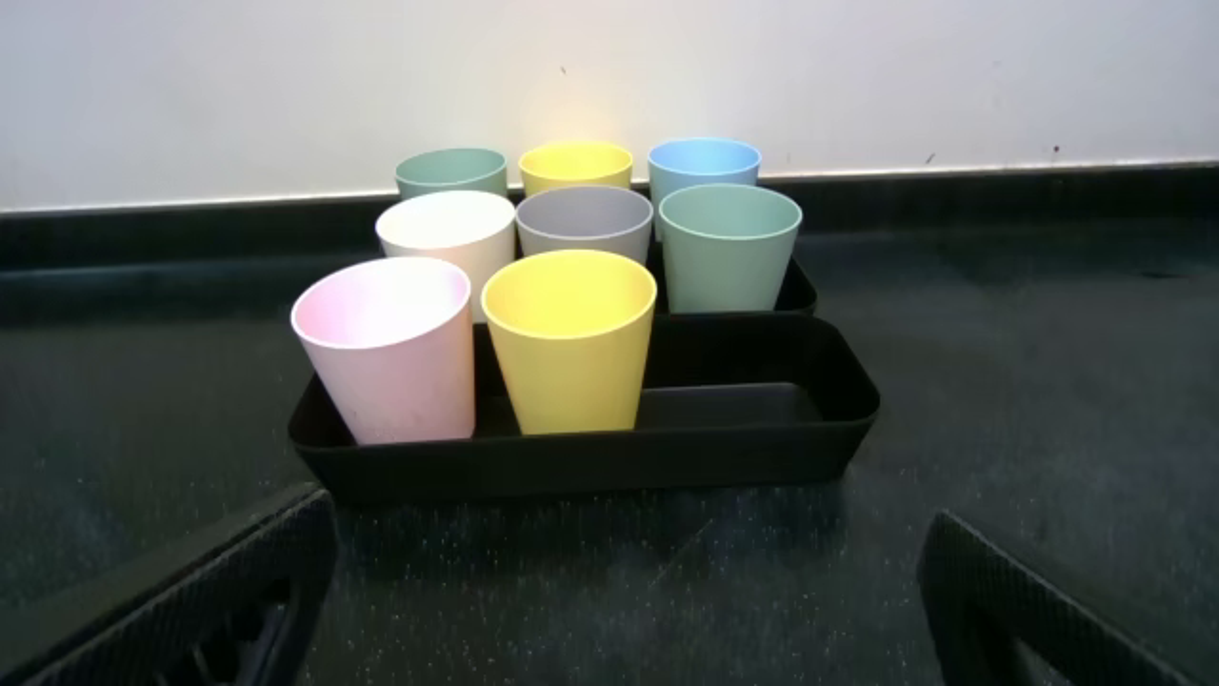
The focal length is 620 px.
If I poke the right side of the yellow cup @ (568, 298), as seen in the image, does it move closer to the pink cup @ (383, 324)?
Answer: yes
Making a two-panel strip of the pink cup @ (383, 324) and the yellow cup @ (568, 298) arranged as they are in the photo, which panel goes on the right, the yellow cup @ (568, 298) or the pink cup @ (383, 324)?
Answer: the yellow cup
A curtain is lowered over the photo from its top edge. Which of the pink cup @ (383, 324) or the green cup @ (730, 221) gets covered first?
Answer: the green cup
